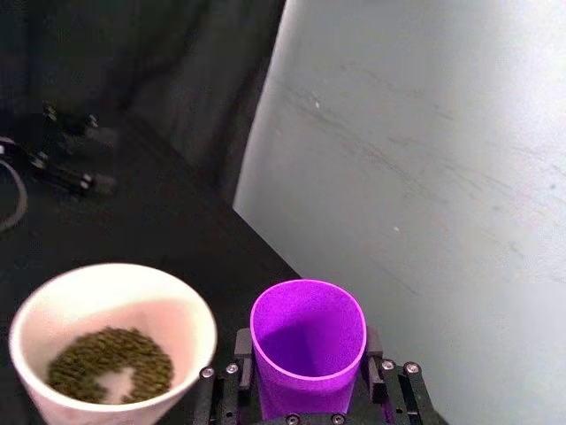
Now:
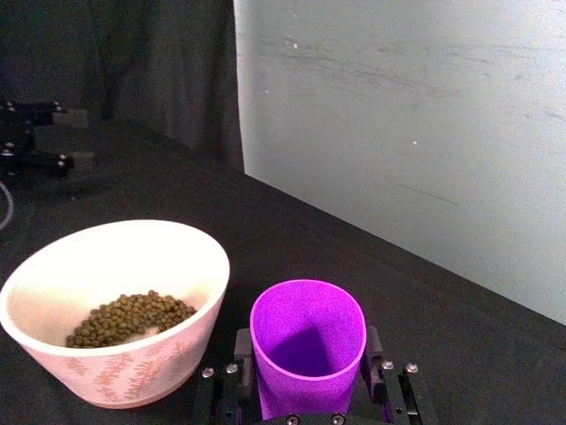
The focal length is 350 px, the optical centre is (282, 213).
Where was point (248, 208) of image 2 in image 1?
[234, 255]
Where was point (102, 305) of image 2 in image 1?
[86, 334]
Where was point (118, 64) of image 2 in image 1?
[149, 67]
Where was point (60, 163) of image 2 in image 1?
[83, 184]
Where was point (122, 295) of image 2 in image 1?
[108, 326]
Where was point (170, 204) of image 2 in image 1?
[164, 231]
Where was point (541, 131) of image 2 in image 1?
[502, 259]
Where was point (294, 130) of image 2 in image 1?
[293, 177]
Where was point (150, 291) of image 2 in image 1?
[133, 328]
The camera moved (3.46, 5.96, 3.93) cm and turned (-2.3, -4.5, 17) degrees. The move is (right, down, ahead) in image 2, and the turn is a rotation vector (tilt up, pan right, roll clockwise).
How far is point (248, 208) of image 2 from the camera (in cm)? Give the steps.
In image 1: (234, 255)
Lens distortion: small
Without the rotation = (234, 255) rotated by (2.3, 4.5, -17) degrees = (274, 249)
Parallax in y = 249 - 208 = 41 px
Pixels from centre = 249 - 213 = 36 px
Depth = (focal length * move down - pixels from centre * move ahead) / parallax = (350 * 5.96 - 36 * 3.93) / 41 = (2086 - 141.48) / 41 = 1944.52 / 41 = 47.4 cm
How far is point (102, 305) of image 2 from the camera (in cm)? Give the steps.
In image 1: (86, 334)
Lens distortion: small
Without the rotation = (86, 334) rotated by (2.3, 4.5, -17) degrees = (162, 360)
Parallax in x = 162 - 102 = 60 px
Pixels from centre = 162 - 282 = -120 px
Depth = (focal length * move right - pixels from centre * move ahead) / parallax = (350 * 3.46 - (-120) * 3.93) / 60 = (1211 - (-471.6)) / 60 = 1682.6 / 60 = 28.0 cm
